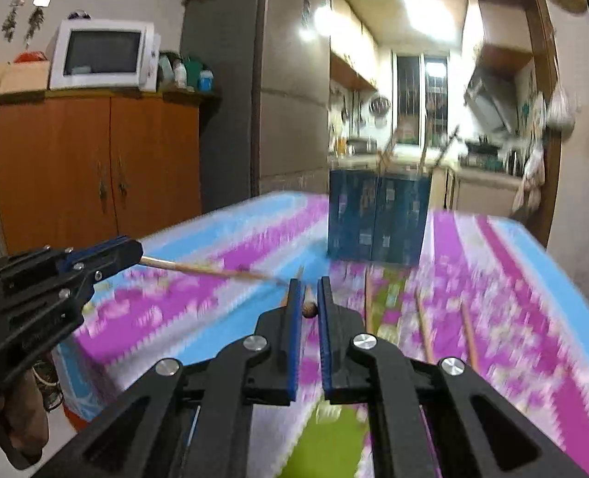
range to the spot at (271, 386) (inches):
2.7
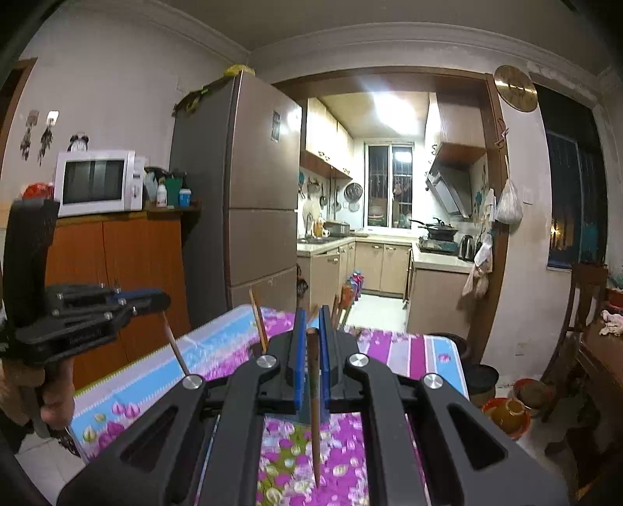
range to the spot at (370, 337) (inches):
26.9
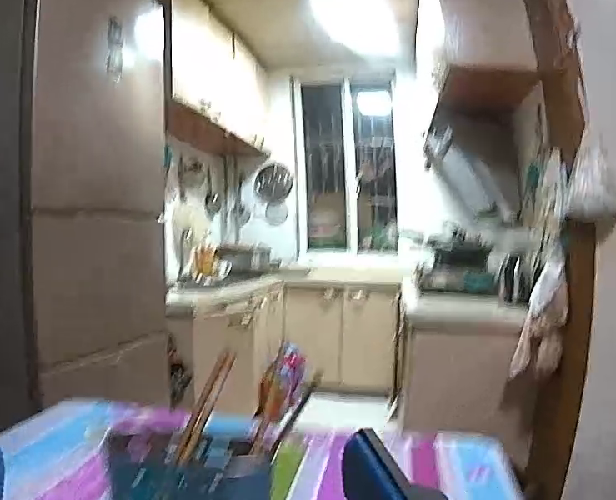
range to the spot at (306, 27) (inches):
117.8
